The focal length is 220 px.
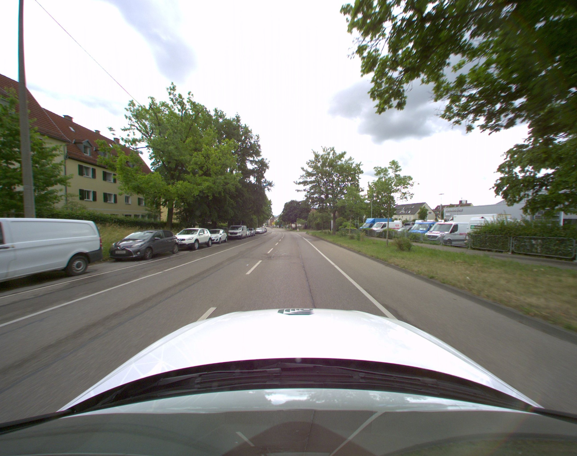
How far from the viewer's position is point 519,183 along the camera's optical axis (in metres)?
9.74

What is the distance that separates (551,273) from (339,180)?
24.0 m

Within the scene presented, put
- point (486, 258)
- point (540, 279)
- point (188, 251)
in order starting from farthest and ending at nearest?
point (188, 251) → point (486, 258) → point (540, 279)

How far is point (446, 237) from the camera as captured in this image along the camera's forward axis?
18713 millimetres

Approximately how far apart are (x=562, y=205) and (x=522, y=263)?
429 centimetres

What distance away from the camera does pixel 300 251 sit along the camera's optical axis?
45.0 feet

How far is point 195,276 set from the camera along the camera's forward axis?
697 cm

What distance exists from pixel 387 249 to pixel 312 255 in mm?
4142

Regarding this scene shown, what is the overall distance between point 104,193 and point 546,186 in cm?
4217

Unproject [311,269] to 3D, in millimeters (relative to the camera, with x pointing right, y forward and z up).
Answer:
(707, 7828, -1549)

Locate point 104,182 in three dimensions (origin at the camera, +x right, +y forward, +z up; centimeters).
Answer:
(-2583, 2971, 598)

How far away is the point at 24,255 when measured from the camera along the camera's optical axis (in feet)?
19.1

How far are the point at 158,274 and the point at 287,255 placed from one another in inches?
246

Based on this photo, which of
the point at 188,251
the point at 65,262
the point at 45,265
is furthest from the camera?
the point at 188,251

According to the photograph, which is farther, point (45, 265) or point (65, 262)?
point (65, 262)

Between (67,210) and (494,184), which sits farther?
(67,210)

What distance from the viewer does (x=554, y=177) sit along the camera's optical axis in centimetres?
907

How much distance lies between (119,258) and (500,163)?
62.8 ft

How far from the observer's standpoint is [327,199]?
26821 millimetres

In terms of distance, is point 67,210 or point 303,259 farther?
point 67,210

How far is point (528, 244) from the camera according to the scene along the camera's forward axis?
33.2 feet

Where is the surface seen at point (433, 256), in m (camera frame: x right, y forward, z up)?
(5.81, 8.89, -1.21)

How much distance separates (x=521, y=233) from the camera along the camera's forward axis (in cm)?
1045
